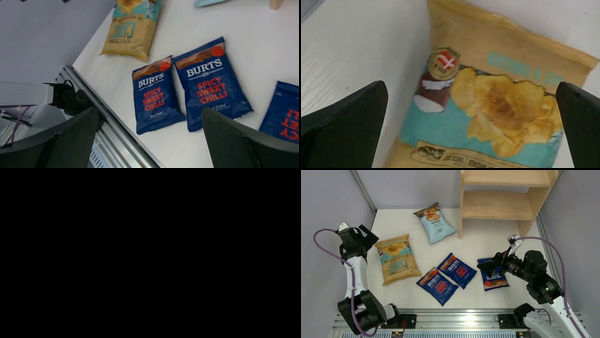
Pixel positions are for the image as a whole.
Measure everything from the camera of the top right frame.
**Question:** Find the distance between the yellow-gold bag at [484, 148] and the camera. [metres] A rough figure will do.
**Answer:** Approx. 0.28 m.

